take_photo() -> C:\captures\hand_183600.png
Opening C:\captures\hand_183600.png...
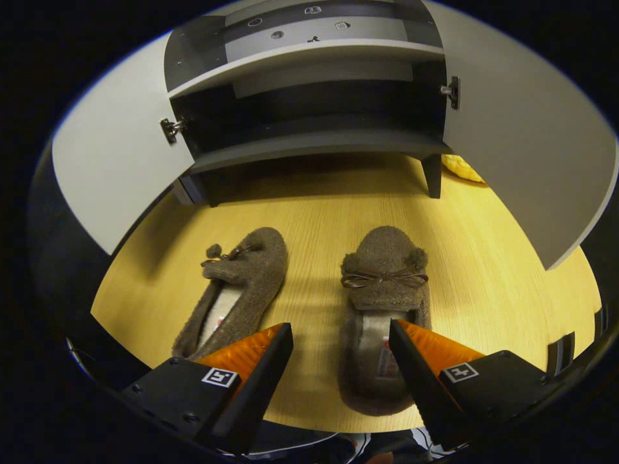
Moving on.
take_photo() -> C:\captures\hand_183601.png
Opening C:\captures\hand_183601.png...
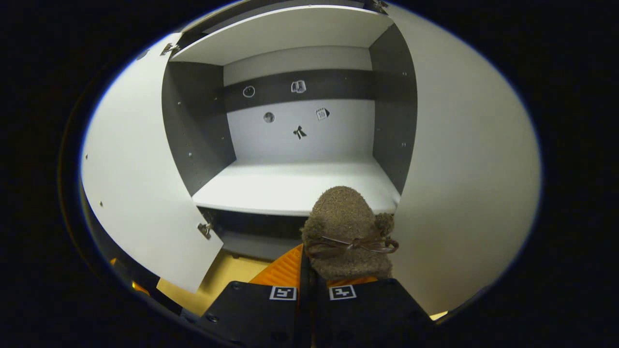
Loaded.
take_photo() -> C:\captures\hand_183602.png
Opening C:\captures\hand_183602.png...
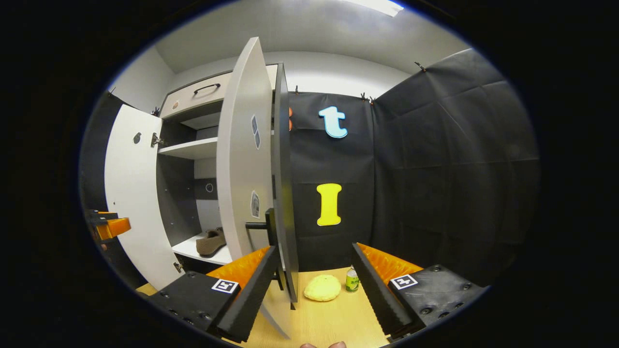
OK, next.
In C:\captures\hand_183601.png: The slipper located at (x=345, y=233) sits 119 mm from the camera.
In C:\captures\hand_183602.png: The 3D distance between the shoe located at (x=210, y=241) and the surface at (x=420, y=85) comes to 1305 mm.
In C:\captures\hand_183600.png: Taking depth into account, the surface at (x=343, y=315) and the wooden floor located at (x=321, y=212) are 199 mm apart.
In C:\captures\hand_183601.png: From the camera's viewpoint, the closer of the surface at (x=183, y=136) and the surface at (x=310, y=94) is the surface at (x=183, y=136).
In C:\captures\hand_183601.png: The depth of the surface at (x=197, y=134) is 327 mm.
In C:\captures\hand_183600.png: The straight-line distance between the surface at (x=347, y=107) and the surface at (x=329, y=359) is 612 mm.
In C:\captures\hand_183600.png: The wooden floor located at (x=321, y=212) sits 350 mm from the camera.
